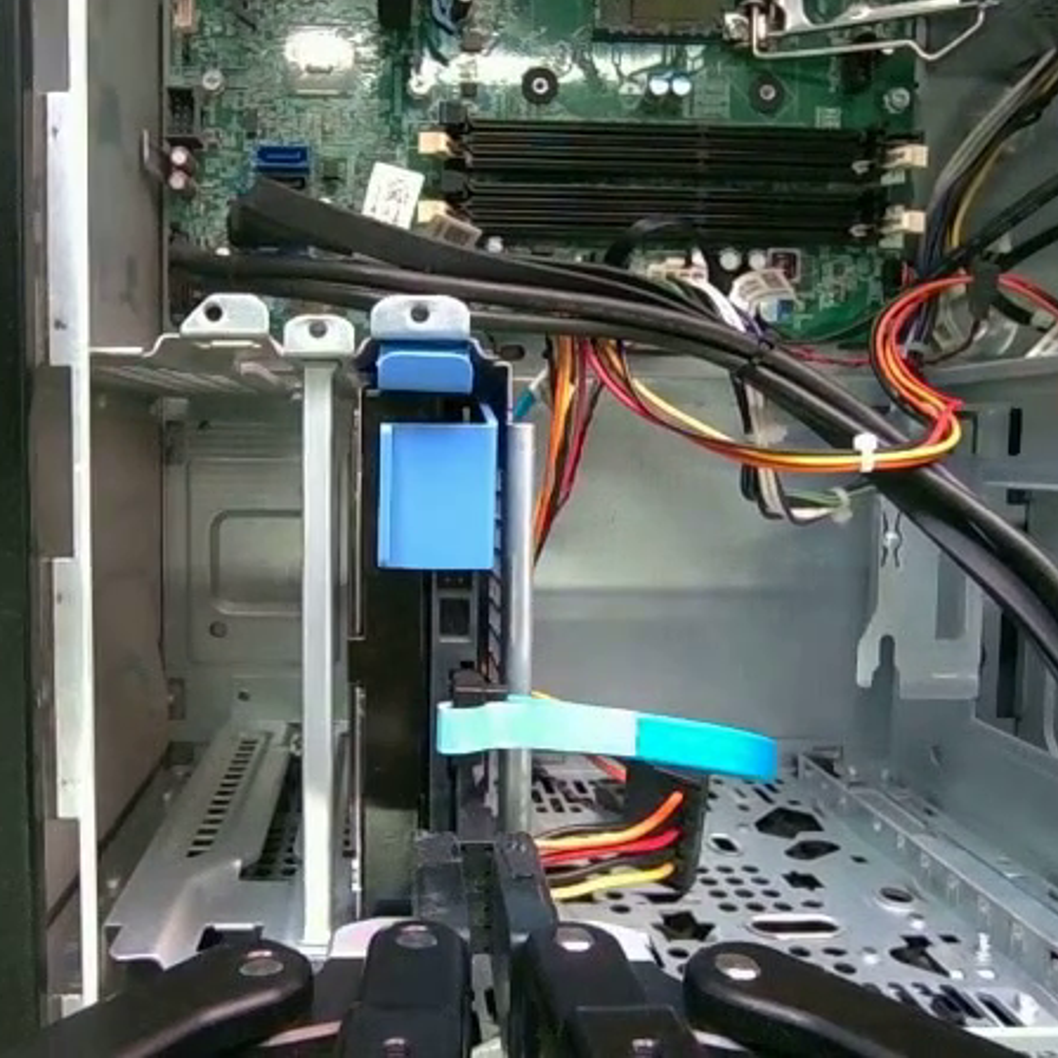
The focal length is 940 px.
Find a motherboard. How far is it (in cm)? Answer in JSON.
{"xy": [508, 88], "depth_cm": 30.1}
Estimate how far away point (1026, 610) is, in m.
0.212
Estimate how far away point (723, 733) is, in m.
0.166
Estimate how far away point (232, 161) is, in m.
0.299
